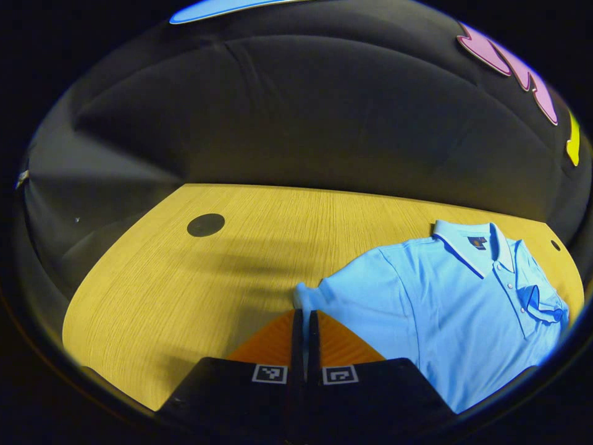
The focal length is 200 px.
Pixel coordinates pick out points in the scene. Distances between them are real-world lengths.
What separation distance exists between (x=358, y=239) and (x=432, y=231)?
13.3cm

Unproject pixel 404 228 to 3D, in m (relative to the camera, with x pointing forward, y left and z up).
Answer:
(0.257, -0.156, -0.010)

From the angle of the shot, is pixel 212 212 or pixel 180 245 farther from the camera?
pixel 212 212

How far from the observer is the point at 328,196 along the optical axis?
0.325 meters

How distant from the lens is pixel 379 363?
5.9 centimetres

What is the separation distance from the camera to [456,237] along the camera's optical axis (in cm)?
22.5

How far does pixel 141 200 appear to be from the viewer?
0.933 ft

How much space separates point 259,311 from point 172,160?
325 mm

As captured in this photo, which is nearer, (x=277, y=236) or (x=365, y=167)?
(x=277, y=236)

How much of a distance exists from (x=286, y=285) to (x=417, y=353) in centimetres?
14.7

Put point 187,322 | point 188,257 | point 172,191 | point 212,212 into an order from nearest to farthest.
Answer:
point 187,322, point 188,257, point 212,212, point 172,191

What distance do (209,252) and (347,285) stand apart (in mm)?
159

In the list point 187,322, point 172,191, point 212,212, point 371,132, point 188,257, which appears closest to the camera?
point 187,322

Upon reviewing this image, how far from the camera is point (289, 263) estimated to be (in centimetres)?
20.6

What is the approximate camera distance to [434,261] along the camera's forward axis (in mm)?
199

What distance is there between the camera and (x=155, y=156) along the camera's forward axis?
0.935ft

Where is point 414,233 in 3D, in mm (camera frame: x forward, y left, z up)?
(251, -172, -17)

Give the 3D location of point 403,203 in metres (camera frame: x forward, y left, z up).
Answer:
(0.313, -0.189, 0.039)

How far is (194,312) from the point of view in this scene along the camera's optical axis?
0.150 metres

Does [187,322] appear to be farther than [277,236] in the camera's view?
No

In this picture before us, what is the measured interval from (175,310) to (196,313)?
0.97 inches

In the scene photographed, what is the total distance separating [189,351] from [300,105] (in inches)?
13.02

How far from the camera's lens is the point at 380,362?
6.0cm
